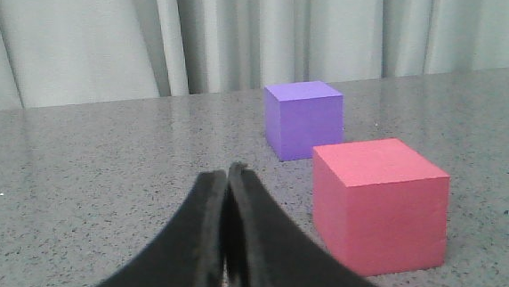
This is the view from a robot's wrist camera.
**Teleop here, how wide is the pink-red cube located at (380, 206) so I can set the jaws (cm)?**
8.3 centimeters

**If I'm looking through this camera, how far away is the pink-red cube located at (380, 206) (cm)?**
24.2 centimeters

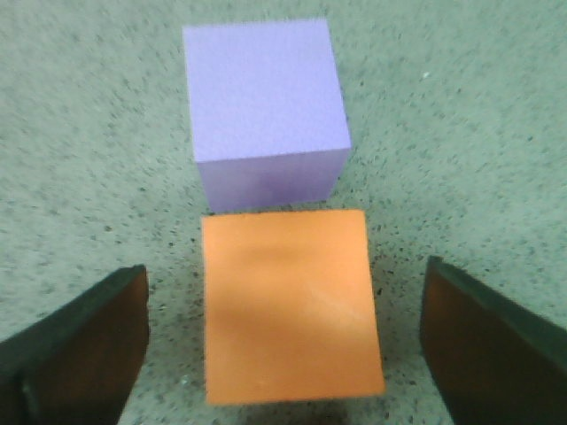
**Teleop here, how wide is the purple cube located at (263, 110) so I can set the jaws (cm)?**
6.0 centimeters

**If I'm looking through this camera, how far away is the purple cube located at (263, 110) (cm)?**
17.0 centimeters

